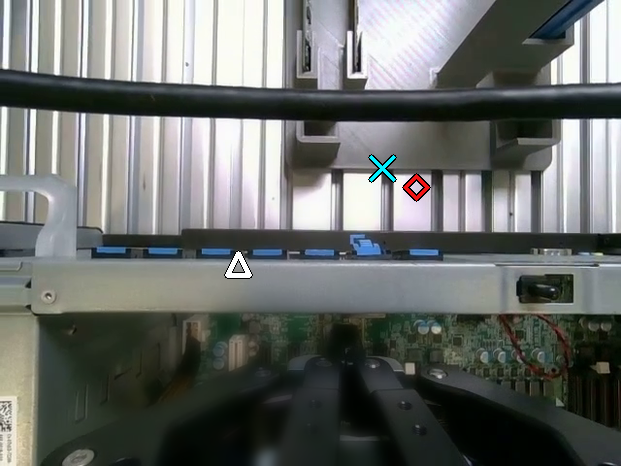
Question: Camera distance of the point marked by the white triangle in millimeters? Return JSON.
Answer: {"result_mm": 125}

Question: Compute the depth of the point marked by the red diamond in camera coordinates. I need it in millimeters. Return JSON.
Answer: {"result_mm": 301}

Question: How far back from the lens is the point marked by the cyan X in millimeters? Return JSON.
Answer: {"result_mm": 296}

